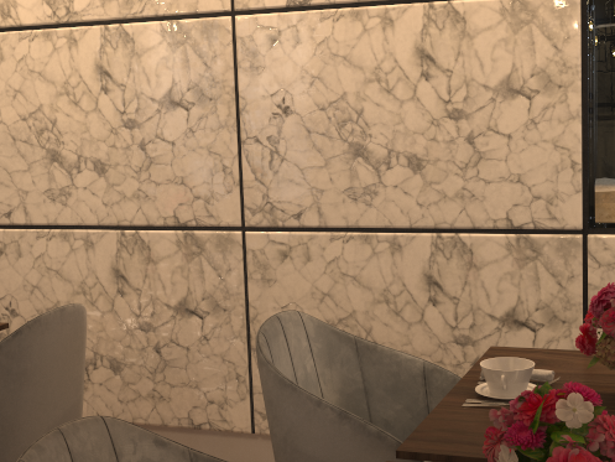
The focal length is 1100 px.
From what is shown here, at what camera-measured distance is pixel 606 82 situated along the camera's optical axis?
140 inches

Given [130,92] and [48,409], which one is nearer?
[48,409]

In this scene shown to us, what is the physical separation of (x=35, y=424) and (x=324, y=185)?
144cm

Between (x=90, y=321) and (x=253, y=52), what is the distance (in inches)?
50.3

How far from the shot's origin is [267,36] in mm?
3948

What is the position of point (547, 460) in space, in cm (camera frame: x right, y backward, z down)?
(32, -146, 30)

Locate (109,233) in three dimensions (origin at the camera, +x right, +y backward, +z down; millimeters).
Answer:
(-778, -4301, 10)

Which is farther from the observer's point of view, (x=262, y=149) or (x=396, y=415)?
(x=262, y=149)

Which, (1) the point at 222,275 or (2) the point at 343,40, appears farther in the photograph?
(1) the point at 222,275

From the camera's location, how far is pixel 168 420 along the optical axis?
4.32 metres

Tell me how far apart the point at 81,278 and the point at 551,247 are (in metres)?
1.86

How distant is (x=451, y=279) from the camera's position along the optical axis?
3819mm

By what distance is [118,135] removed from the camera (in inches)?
166

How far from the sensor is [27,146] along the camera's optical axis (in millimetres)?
4386

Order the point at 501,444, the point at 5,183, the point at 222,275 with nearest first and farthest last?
the point at 501,444 < the point at 222,275 < the point at 5,183

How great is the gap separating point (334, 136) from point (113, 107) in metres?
0.91

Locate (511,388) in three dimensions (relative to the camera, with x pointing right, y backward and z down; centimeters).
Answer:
(46, -246, 35)

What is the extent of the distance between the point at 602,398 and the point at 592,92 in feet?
4.67

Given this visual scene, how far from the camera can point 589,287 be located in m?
3.65

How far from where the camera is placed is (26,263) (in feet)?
14.6

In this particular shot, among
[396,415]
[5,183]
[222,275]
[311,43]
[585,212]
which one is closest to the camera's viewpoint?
[396,415]

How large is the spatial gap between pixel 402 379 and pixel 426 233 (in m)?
1.01

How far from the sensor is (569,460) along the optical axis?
1.43 m
